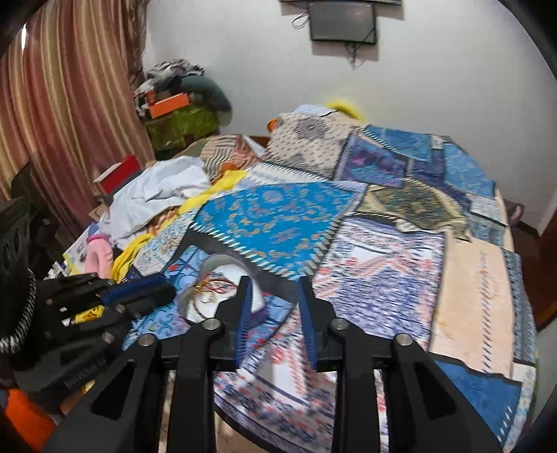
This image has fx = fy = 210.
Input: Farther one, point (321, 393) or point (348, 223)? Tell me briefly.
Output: Depth comparison of point (321, 393) and point (348, 223): the farther is point (348, 223).
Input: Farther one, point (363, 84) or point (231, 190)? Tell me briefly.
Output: Depth comparison of point (363, 84) and point (231, 190): the farther is point (363, 84).
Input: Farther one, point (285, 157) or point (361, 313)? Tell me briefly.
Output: Depth comparison of point (285, 157) and point (361, 313): the farther is point (285, 157).
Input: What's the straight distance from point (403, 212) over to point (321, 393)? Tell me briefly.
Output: Measured point to point, point (403, 212) and point (321, 393) are 339 mm apart.
